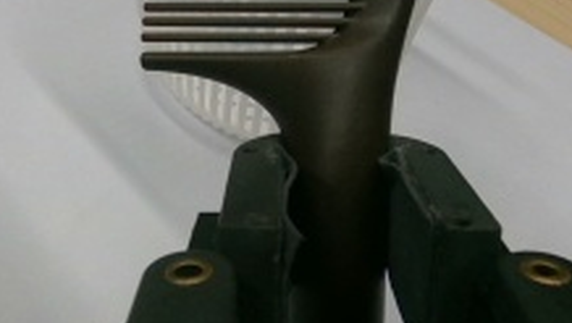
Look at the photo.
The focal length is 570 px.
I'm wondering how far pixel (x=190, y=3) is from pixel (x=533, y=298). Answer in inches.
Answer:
About 2 in apart.
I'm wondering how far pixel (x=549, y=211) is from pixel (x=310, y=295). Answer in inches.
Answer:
About 8 in apart.
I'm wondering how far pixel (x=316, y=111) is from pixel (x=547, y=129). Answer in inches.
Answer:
About 10 in apart.
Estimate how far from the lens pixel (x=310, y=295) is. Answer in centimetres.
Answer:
Somewhere near 9 cm.
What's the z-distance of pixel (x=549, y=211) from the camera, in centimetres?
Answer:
26 cm or so.
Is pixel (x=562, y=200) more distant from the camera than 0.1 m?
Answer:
Yes
